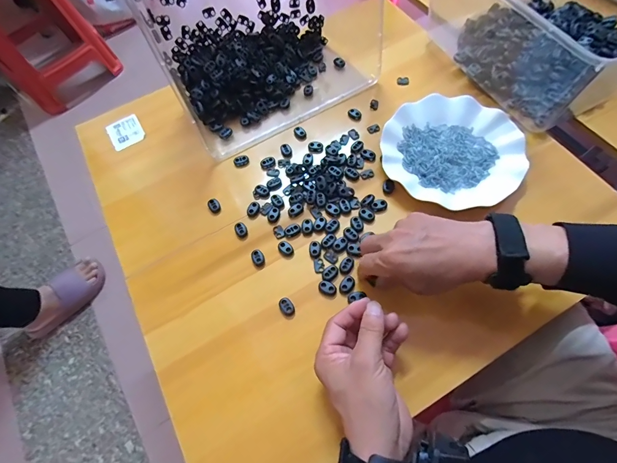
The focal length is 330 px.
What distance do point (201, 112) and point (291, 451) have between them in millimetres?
454

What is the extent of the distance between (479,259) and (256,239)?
0.841ft

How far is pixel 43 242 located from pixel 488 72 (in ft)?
4.069

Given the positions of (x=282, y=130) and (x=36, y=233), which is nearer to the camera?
(x=282, y=130)

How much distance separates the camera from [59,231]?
3.407ft

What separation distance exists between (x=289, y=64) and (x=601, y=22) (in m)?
0.494

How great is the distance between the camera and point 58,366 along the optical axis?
0.862 metres

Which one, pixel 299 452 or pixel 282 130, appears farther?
pixel 282 130

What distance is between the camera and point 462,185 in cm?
43.6

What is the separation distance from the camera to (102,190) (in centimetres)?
46.5

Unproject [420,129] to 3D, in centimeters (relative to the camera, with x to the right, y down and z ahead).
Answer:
(16.1, -14.7, 47.7)

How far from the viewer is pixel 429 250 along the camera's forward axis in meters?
0.311

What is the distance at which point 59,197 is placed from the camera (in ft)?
3.631

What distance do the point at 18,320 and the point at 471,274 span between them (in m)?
1.016

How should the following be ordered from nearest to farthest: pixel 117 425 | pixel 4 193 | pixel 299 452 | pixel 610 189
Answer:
pixel 299 452, pixel 610 189, pixel 117 425, pixel 4 193

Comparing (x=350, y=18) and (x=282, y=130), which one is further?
(x=350, y=18)

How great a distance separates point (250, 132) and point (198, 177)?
105mm

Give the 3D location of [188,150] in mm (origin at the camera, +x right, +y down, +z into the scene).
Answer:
(-181, -122, 502)

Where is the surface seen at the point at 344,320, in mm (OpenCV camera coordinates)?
(36, 88, 331)

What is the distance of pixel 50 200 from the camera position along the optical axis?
110.1 cm

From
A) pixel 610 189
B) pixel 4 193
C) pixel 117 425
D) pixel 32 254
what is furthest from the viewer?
pixel 4 193

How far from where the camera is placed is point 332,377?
0.296m

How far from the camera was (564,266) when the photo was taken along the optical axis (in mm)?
280
